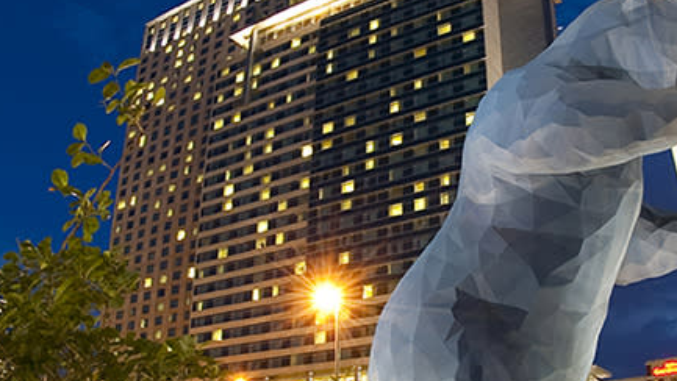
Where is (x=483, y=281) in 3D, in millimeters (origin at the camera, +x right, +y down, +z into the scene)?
(1678, 1068, 10264)

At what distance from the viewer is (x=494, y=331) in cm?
1020

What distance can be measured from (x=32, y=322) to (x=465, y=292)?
8.04 metres

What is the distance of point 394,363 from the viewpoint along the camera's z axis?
34.6ft

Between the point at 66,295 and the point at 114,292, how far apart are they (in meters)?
0.29

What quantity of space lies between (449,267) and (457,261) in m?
0.12

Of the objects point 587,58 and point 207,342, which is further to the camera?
point 587,58

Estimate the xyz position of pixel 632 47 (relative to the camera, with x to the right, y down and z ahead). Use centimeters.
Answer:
(319, -153, 989)

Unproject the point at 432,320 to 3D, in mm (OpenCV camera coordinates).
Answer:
(1105, 1549, 10434)

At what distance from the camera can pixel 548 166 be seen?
32.0ft

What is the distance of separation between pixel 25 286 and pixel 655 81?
8243 mm

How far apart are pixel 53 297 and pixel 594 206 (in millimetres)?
8375

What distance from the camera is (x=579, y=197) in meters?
10.2

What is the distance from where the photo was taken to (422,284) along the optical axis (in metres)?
10.7

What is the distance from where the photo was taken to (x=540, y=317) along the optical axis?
402 inches

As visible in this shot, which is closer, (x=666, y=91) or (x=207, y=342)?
(x=207, y=342)

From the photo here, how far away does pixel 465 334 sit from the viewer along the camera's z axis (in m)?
10.2

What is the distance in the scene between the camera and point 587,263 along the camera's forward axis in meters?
10.3

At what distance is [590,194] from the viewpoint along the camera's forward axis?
10241 millimetres

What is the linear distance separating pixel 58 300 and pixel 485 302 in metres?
8.07
